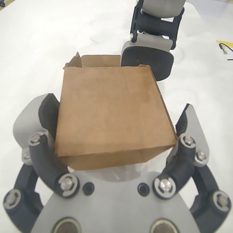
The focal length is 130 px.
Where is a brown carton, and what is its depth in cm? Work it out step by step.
Position in the image: (111, 111)
Opposite edges: (59, 110), (169, 116)
Apparent size = sqrt((169 - 59)^2 + (116 - 110)^2) = 110 px
Physical size: about 7.9 cm
Depth = focal length * physical size / apparent size = 130 * 7.9 / 110 = 9.3 cm
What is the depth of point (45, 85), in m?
0.204
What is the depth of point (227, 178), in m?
0.144
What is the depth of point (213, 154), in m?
0.160
